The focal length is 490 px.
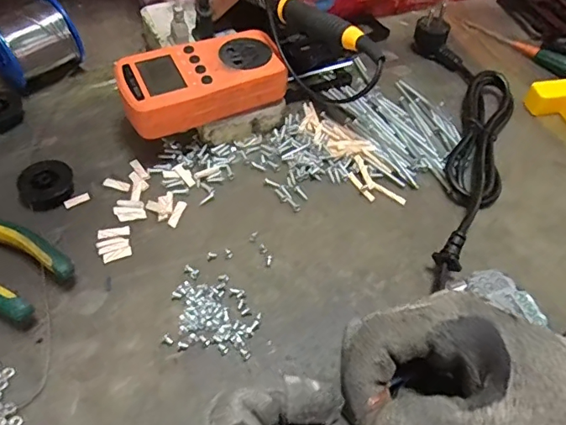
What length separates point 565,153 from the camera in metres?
0.432

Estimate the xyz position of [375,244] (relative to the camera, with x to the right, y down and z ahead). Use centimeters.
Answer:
(7.0, 2.4, 36.9)

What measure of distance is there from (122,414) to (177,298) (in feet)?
0.255

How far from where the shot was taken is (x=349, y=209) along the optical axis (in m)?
0.387

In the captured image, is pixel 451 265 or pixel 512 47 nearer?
pixel 451 265

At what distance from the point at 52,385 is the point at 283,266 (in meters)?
0.163

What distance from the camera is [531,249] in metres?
0.369

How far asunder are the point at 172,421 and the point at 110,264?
11.9 centimetres

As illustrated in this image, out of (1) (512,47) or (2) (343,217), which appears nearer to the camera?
(2) (343,217)

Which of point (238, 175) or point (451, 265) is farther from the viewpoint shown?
point (238, 175)

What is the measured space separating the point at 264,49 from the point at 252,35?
20 mm

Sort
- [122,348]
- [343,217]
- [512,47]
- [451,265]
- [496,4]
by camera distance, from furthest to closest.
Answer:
1. [496,4]
2. [512,47]
3. [343,217]
4. [451,265]
5. [122,348]

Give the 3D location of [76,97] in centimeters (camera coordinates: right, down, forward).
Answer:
(-19.0, -10.6, 45.1)

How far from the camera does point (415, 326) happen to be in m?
0.205

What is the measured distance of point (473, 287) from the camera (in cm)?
34.6

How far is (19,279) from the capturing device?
337 millimetres

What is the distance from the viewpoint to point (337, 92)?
0.466 m

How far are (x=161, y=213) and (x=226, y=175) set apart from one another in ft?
0.207

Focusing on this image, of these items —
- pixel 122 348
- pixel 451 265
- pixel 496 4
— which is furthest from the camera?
pixel 496 4

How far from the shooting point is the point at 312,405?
20.3 cm

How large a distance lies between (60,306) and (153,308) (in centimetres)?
6.1

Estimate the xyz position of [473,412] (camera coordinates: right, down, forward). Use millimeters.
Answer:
(76, 80, 195)

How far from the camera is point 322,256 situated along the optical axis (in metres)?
0.359
